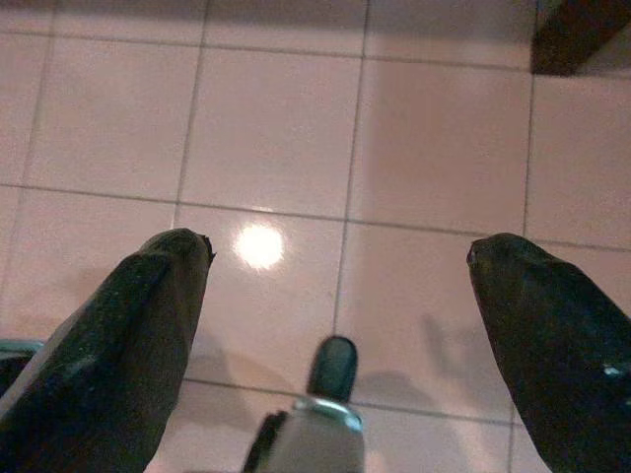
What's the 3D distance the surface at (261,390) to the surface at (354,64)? 55.7 centimeters
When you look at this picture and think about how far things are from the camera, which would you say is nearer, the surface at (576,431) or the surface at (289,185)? the surface at (576,431)
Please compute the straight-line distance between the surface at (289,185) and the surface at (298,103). 14.1 centimeters
